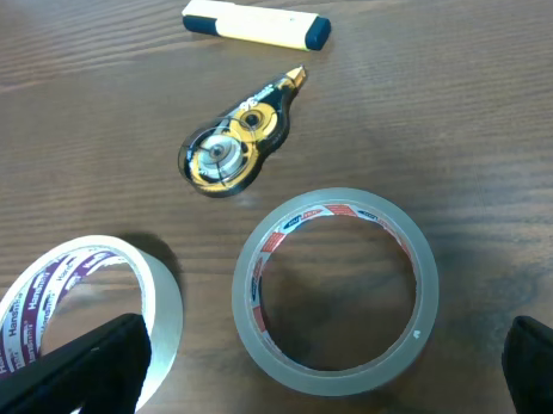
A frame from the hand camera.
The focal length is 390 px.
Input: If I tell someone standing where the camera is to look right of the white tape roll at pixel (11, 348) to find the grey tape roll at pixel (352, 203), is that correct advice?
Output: Yes
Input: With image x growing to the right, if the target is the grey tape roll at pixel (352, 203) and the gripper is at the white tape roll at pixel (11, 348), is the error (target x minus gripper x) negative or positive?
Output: Positive
